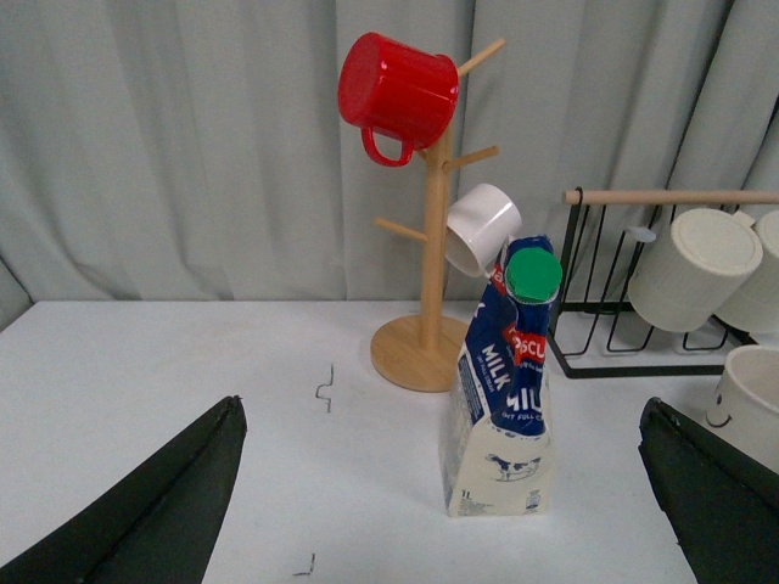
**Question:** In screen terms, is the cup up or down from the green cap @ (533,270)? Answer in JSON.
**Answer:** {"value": "up"}

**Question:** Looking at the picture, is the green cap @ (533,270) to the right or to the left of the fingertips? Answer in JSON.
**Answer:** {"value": "right"}

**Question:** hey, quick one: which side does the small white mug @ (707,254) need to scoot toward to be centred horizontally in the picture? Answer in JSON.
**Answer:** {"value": "left"}

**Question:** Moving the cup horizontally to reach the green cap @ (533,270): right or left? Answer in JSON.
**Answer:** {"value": "right"}

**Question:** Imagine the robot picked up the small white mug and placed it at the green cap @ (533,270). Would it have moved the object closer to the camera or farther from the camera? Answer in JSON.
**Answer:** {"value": "closer"}

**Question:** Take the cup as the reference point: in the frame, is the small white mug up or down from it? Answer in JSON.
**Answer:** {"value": "down"}

